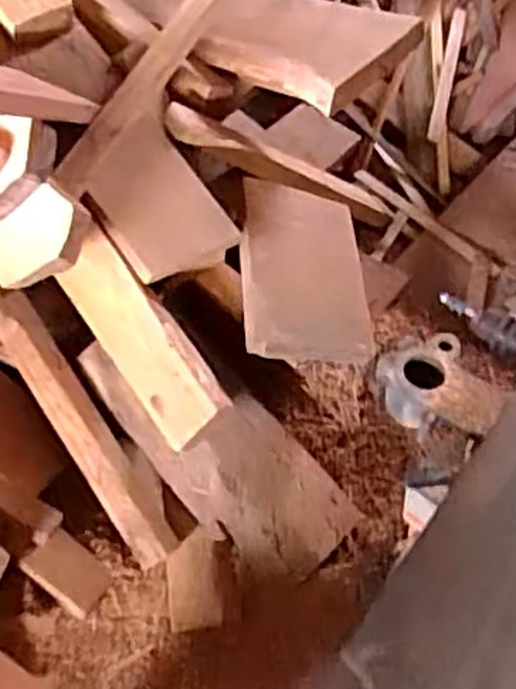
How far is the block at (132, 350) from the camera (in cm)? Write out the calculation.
Edges: (80, 246), (205, 426)
Physical span ≈ 33.8 cm
Span in the image = √((205 - 80)² + (426 - 246)²) = 219 px
Focal length ≈ 820 px
Distance from the camera = focal length × physical span / span in the image = 820 × 33.8 / 219 = 126.6 cm
